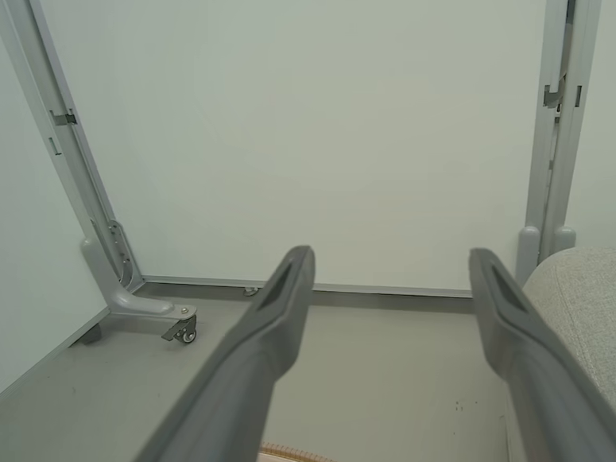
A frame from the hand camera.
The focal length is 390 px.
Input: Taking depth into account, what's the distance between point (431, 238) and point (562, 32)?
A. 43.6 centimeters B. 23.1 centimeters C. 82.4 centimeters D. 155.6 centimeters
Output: A
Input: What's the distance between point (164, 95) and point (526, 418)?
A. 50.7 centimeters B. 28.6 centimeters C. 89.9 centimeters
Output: C
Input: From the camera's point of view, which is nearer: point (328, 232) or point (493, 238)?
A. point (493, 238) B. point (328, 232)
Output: A
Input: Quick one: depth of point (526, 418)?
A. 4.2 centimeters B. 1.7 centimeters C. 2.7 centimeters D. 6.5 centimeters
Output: D
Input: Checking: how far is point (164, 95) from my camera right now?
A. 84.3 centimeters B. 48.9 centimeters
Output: A
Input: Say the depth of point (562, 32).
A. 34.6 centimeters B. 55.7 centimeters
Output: B
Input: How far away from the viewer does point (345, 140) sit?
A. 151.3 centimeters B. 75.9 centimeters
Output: B
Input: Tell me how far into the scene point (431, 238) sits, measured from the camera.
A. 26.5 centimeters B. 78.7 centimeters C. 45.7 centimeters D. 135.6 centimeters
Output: B
